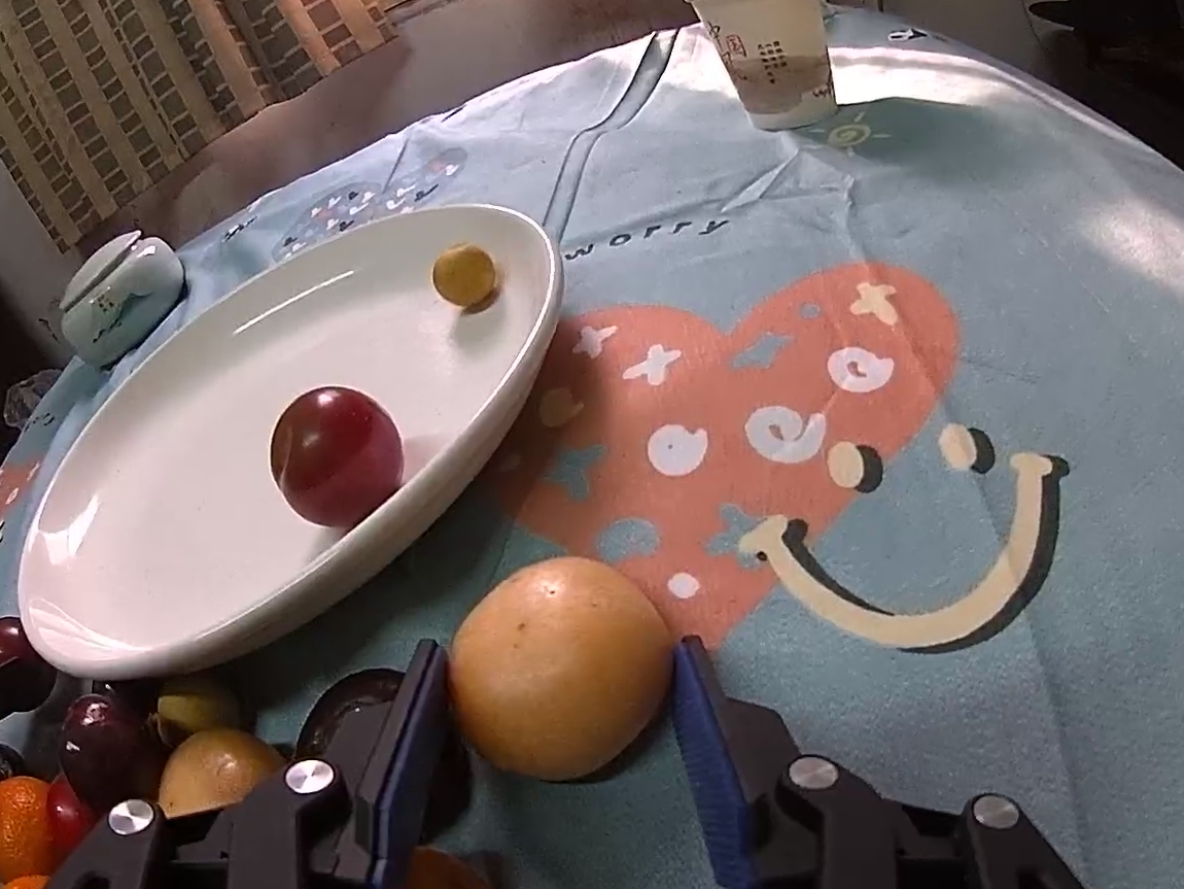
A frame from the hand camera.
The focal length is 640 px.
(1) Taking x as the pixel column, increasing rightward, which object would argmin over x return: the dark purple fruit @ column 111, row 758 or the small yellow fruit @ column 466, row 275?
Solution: the dark purple fruit
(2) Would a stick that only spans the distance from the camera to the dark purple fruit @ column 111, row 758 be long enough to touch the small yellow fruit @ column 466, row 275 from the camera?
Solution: no
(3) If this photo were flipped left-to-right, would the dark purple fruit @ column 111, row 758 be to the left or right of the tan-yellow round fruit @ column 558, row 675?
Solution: right
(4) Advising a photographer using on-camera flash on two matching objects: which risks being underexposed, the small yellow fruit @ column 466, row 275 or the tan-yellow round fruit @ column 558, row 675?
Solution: the small yellow fruit
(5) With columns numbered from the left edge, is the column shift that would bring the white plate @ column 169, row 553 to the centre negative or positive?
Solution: positive
